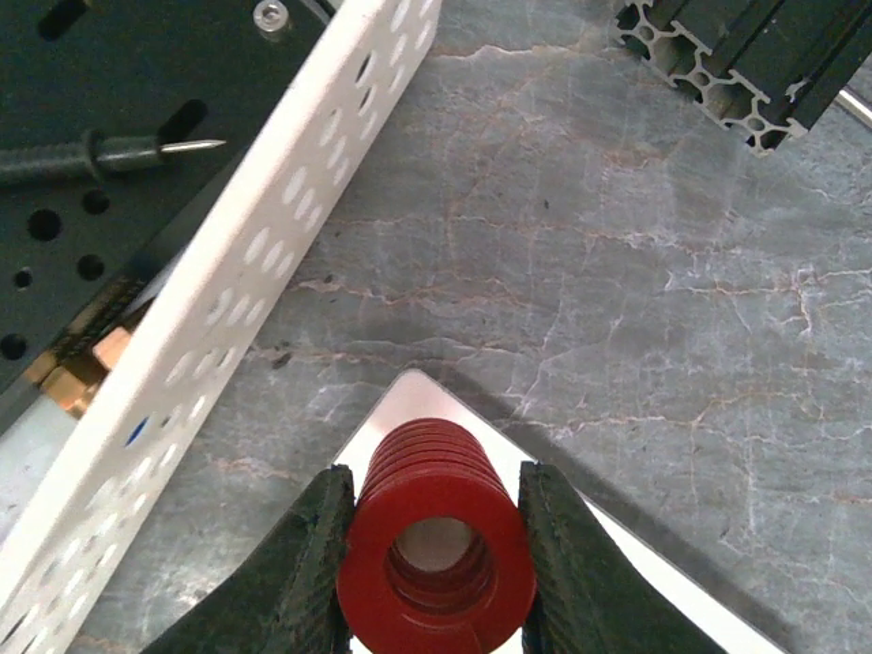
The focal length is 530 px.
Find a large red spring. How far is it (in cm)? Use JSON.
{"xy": [438, 579], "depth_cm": 9.6}
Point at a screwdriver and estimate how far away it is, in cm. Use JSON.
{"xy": [98, 157], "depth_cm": 12.6}
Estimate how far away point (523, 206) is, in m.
0.170
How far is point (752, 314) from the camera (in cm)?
17.2
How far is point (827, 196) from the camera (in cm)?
17.5
